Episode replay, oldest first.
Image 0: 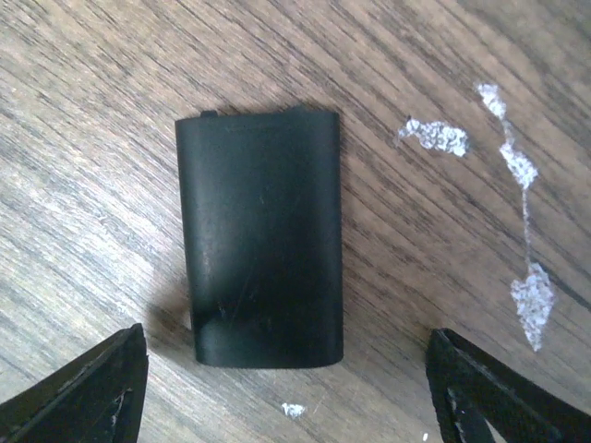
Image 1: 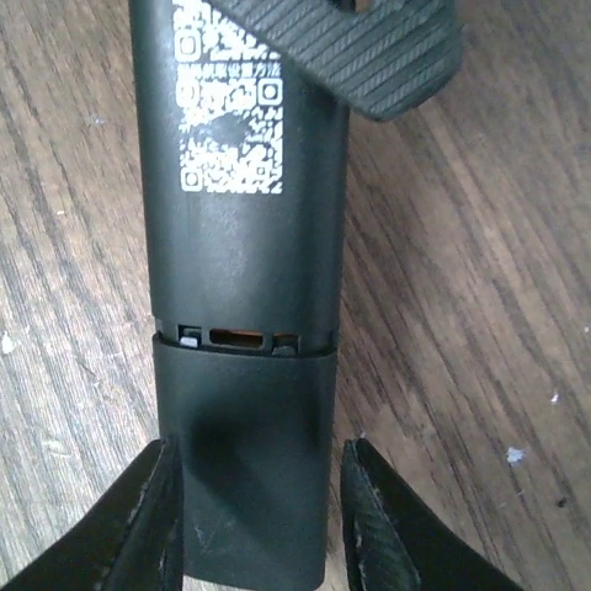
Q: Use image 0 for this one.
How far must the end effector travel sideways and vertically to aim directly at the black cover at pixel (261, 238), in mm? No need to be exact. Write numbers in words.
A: nine millimetres left; thirty-one millimetres up
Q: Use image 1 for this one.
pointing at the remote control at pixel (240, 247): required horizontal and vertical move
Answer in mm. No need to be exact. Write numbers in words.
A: eight millimetres left; forty-two millimetres up
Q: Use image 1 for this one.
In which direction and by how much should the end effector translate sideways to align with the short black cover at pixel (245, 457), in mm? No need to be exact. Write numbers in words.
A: seven millimetres left
